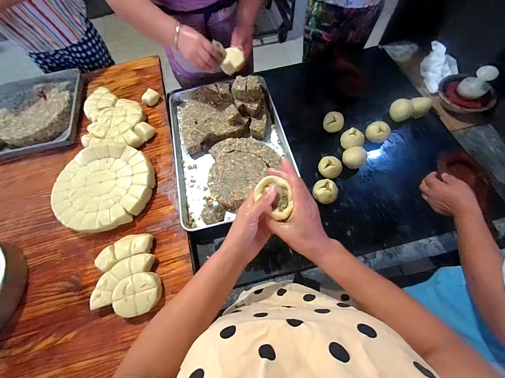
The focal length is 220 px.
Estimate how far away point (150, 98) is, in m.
0.864
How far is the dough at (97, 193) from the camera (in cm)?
70.9
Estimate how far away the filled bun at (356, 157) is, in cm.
74.5
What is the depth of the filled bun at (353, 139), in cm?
76.1
